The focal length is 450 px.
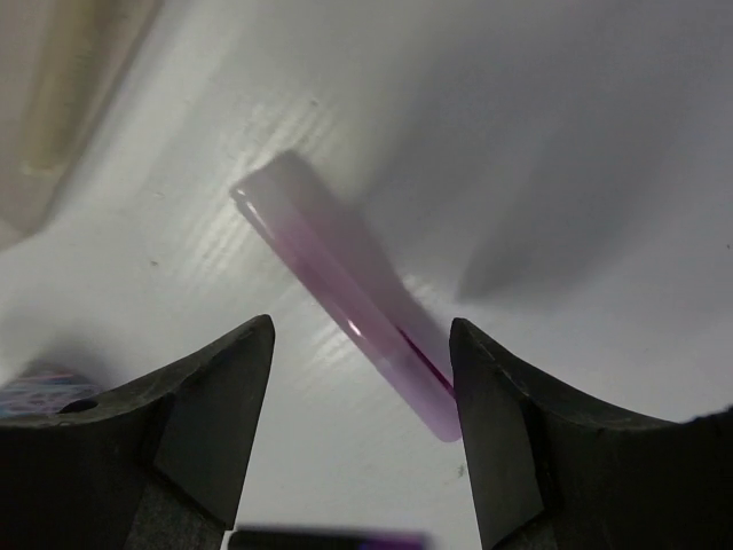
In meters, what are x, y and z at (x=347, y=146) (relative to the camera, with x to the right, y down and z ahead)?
(-0.009, -0.040, 0.142)

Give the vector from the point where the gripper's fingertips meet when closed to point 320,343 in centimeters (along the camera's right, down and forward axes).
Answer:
(-1.7, 0.9, 2.8)

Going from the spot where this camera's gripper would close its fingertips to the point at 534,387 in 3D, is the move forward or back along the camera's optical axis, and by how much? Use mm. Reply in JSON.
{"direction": "back", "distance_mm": 62}

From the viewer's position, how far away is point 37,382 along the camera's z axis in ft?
0.661

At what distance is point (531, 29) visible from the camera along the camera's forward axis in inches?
4.73

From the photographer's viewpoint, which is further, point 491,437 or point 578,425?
point 491,437

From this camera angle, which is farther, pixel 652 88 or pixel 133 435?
pixel 652 88

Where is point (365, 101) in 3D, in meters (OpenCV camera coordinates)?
(-0.003, -0.052, 0.135)

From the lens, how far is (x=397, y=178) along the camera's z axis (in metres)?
0.143

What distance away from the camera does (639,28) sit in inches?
4.58

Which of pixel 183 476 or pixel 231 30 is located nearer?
pixel 183 476

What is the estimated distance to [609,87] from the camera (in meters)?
0.123

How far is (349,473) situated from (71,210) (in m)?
0.161

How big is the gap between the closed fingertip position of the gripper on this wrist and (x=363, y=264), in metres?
0.023

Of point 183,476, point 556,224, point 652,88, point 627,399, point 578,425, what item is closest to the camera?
point 578,425

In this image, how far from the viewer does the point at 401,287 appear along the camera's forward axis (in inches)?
6.34

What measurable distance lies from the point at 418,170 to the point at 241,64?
63mm

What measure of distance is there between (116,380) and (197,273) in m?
0.079

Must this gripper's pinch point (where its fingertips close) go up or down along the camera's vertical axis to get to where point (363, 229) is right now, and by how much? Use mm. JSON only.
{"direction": "up", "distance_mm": 33}

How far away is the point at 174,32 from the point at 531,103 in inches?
4.29

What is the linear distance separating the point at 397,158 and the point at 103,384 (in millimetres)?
174

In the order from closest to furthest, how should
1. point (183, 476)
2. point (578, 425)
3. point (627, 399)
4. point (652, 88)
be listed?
1. point (578, 425)
2. point (183, 476)
3. point (652, 88)
4. point (627, 399)

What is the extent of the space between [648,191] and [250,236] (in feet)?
0.427

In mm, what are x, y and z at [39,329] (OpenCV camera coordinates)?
(-151, 26, 200)

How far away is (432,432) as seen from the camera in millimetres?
188

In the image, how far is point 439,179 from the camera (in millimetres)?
142

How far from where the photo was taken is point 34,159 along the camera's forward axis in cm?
16.2
